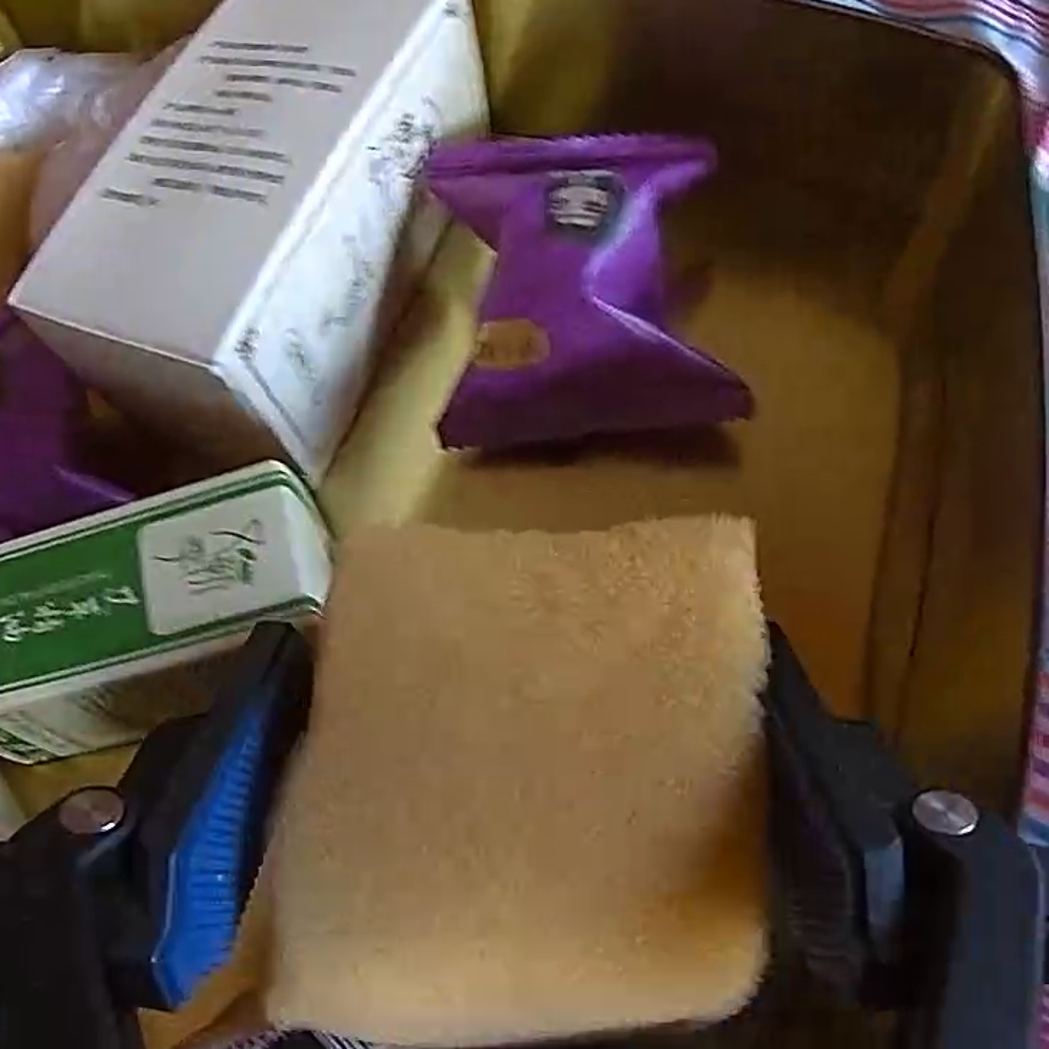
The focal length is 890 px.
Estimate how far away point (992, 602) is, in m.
0.108
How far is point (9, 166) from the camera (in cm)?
18.6
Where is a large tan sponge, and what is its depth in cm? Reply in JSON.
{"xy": [521, 815], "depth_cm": 8.8}
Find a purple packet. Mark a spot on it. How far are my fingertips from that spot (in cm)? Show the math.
Where the fingertips would meet: pixel (522, 643), depth ≈ 12.9 cm
Purple packet: pixel (577, 353), depth ≈ 14.7 cm
Ahead = object depth - fingertip depth = 14.7 - 12.9 = 1.8 cm
Right of the fingertips ≈ 0.9 cm
Down from the fingertips ≈ -4.4 cm
Straight-line distance = √(ahead² + right² + down²) = √(1.8² + 0.9² + (-4.4)²) = 4.8 cm
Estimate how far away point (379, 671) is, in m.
0.101
